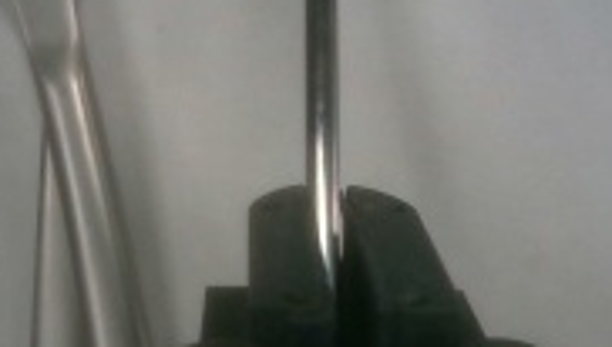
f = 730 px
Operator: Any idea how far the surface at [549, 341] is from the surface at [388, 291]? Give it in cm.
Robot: 9.1
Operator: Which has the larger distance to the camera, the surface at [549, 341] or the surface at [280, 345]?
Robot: surface at [549, 341]
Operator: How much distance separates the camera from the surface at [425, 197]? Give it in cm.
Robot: 15.4
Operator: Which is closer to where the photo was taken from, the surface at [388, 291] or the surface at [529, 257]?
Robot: surface at [388, 291]
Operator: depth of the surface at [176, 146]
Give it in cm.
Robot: 15.4
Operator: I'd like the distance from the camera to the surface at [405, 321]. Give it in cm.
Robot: 7.0
